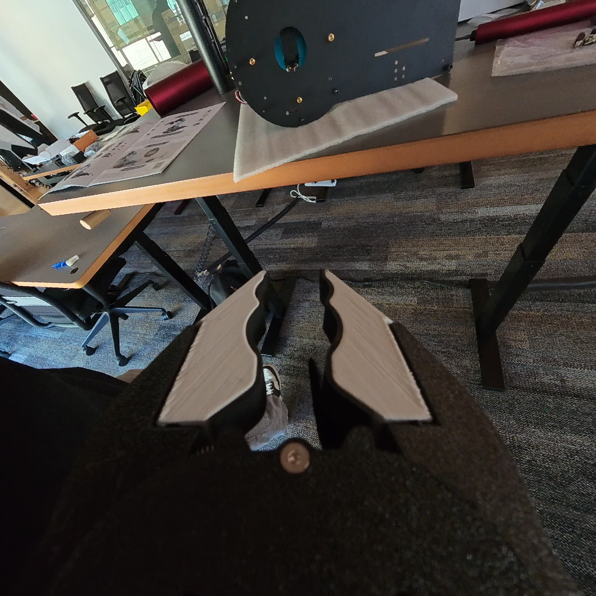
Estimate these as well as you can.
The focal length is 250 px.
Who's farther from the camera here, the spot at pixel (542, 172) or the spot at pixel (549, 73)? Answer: spot at pixel (542, 172)
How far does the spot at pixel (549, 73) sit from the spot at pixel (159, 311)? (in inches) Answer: 77.4
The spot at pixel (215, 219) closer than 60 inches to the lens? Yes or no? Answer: Yes.
